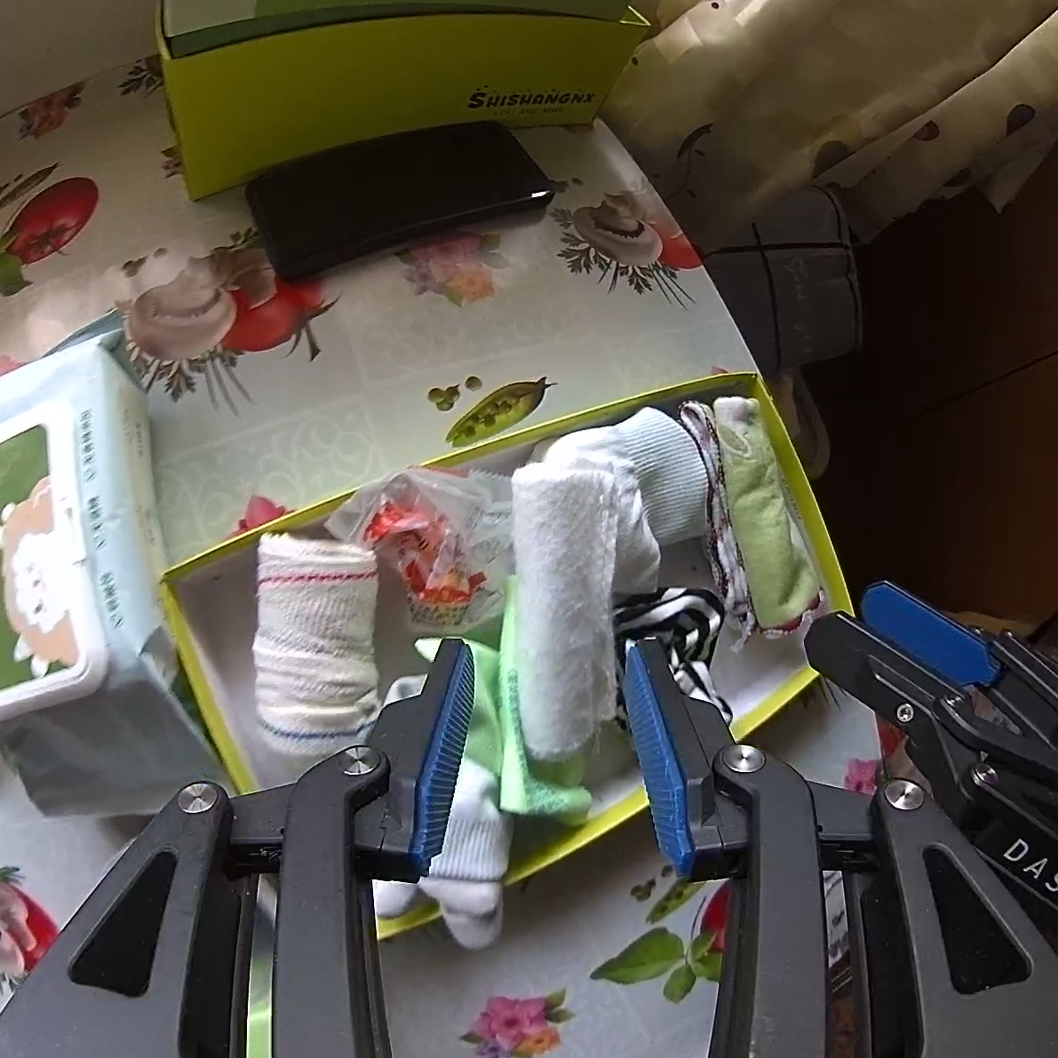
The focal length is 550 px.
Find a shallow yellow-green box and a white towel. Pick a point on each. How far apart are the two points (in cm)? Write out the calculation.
Shallow yellow-green box: pixel (259, 103), depth ~ 18.1 cm
White towel: pixel (565, 508), depth ~ 17.8 cm
Offset in the image plane ~ 24.5 cm
Depth offset = 18.1 - 17.8 = 0.3 cm
Straight-line distance = sqrt(offset in the image plane**2 + depth offset**2) = sqrt(24.5**2 + 0.3**2) = 24.5 cm
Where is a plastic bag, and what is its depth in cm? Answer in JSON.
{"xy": [441, 528], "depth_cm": 18.7}
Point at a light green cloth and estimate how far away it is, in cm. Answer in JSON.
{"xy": [782, 580], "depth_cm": 22.7}
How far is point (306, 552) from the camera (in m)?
0.160
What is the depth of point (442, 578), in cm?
18.8
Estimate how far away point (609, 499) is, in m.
0.193
